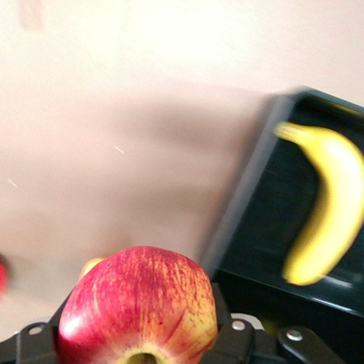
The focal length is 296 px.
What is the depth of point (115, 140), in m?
0.332
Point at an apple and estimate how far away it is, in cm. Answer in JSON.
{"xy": [138, 304], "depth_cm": 10.4}
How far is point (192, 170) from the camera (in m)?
0.337
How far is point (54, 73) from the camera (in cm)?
31.0
